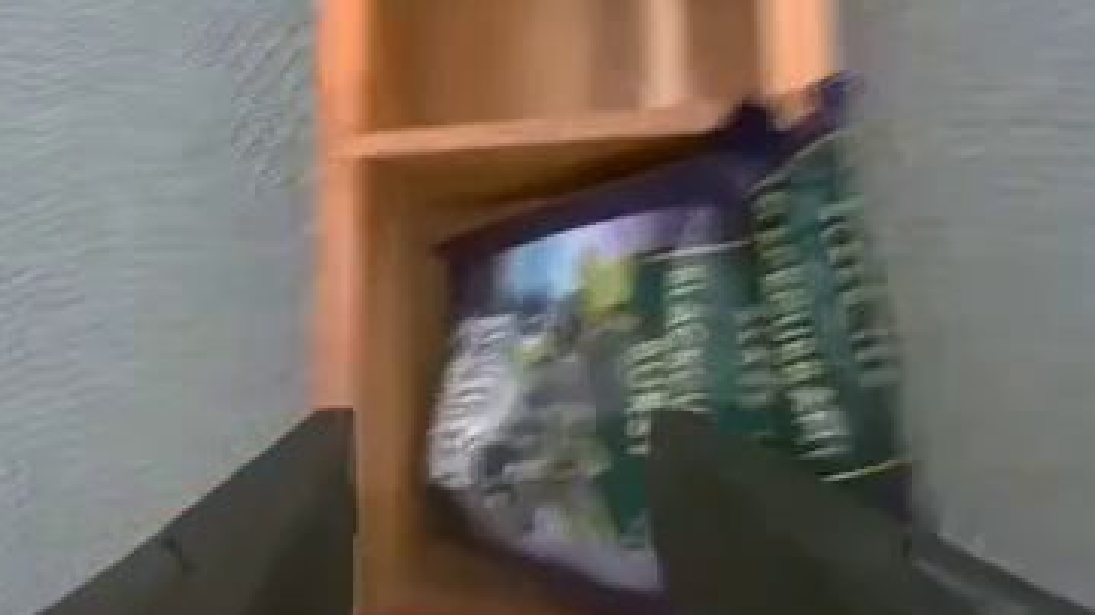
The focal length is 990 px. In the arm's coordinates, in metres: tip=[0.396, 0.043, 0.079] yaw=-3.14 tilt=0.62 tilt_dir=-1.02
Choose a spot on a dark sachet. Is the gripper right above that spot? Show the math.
Dark sachet: at (655, 379)
Going straight down, the gripper lands at: (581, 450)
Error right in the picture ≈ 0.012 m
Error up in the picture ≈ 0.010 m
Picture right, in the arm's axes = (cos(yaw), sin(yaw)) = (cos(-3.14), sin(-3.14)) = (-1.000, -0.002)
Picture up, in the arm's axes = (-sin(yaw), cos(yaw)) = (0.002, -1.000)
Move = error right · picture right + error up · picture up = 0.012 · (-1.000, -0.002) + 0.010 · (0.002, -1.000) = (-0.012, -0.010) m
Goal = tip + move = (0.396, 0.043) + (-0.012, -0.010) = (0.384, 0.033) m
Distance to move = √((-0.012)² + (-0.010)²) = 0.016 m
Lined up (within 0.02 m)? 0.016 < 0.02, so yes
